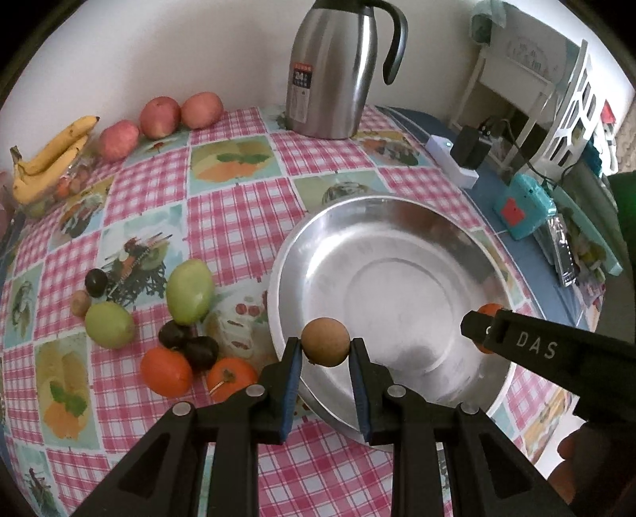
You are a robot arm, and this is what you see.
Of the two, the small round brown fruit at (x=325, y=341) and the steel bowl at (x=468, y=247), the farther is the steel bowl.
